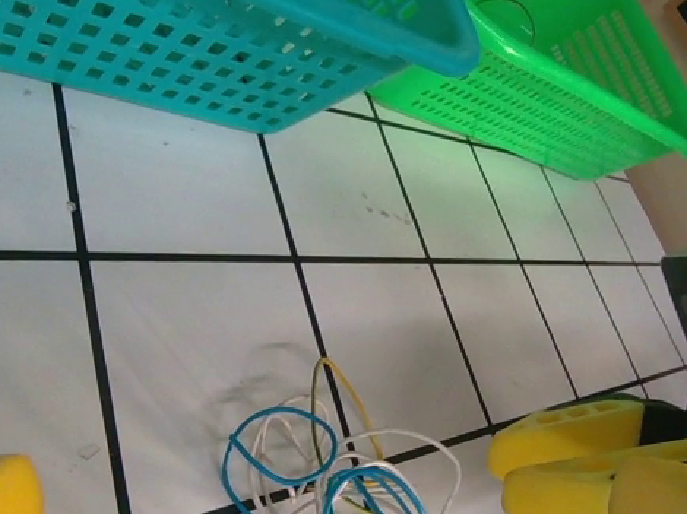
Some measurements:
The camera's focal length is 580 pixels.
After a 5.8 cm push forward along its pointing axis, is the end effector still shy of the teal basket seen at (151, 15)? Answer: yep
How far is the green basket seen at (576, 88) beyond where the jaws currently end, along the gripper axis (centimeters)? Leave out the unit. Answer: 28.0
For this frame, decide whether the end effector is aligned with the teal basket seen at (151, 15) to within 4 cm. Answer: nope
side-to-side offset of the green basket seen at (576, 88) from fingertips
(in centimeters) Answer: right 14.9
